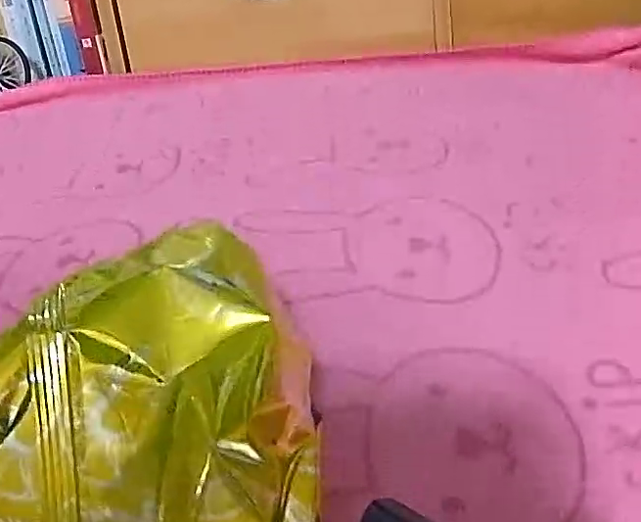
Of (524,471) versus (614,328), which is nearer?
(524,471)

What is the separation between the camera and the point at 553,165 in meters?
0.34

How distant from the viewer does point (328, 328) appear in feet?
0.79

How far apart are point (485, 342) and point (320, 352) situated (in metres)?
0.05

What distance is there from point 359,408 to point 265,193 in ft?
0.50

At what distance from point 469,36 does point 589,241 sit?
0.29m

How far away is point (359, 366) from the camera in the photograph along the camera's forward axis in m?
0.22

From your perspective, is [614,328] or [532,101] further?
[532,101]

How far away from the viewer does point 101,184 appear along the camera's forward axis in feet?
1.18

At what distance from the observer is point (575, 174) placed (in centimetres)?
33.5

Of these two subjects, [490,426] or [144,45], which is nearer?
[490,426]

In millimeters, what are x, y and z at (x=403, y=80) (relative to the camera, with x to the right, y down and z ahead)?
(59, -119, 477)

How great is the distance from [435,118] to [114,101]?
0.23 meters

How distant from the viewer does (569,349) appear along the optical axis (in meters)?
0.22

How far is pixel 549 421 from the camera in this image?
197 mm

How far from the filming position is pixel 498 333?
234mm

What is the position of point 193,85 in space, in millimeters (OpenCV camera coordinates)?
(-87, -126, 508)

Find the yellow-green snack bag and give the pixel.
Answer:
(114, 477)
